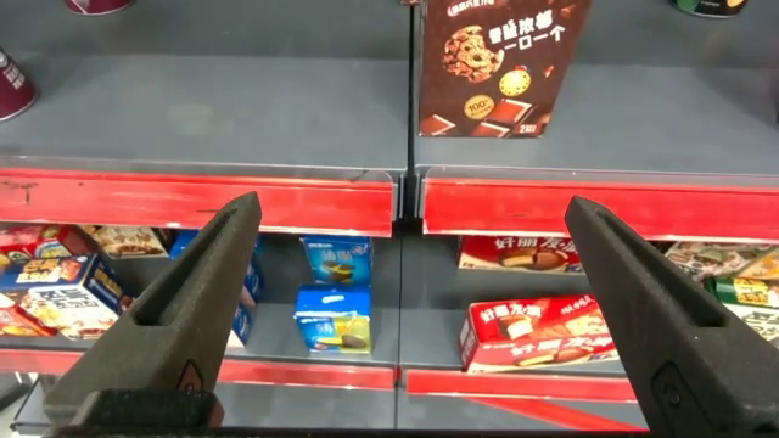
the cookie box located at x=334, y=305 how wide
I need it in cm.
10.0 cm
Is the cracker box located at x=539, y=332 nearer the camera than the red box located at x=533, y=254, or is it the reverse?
The cracker box
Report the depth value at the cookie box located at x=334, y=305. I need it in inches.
21.3 in
